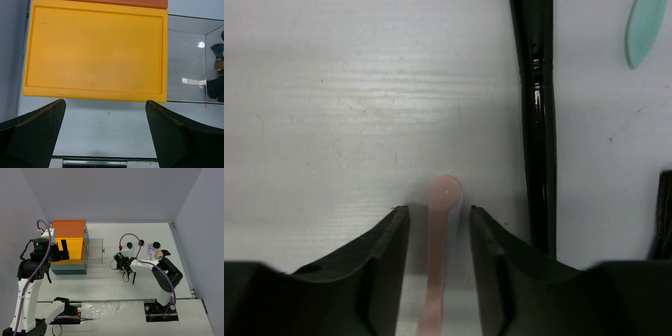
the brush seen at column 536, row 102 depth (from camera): 13.6cm
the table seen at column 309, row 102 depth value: 14.6cm
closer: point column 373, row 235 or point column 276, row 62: point column 373, row 235
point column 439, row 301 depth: 16.0cm
